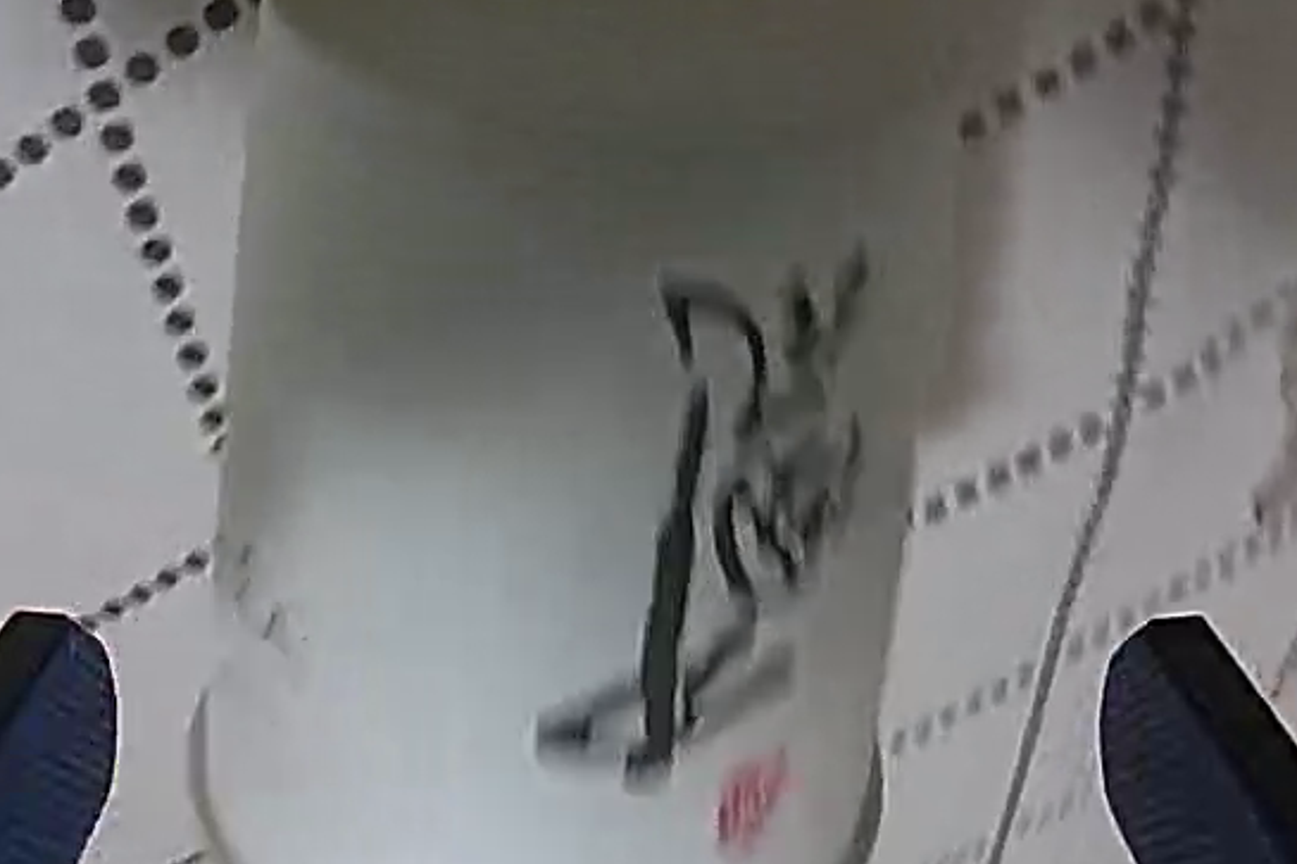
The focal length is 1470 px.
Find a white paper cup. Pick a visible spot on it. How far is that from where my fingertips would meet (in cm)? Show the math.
Where the fingertips would meet: pixel (614, 646), depth: about 12.9 cm
White paper cup: pixel (593, 291), depth: about 9.4 cm
Ahead = object depth - fingertip depth = 9.4 - 12.9 = -3.5 cm
Right of the fingertips: about -0.2 cm
Down from the fingertips: about -3.3 cm
Distance = sqrt(ahead^2 + right^2 + down^2) = sqrt((-3.5)^2 + (-0.2)^2 + (-3.3)^2) = 4.8 cm
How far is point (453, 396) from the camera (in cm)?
9.8
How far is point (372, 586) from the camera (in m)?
0.105
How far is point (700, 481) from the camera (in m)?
0.099
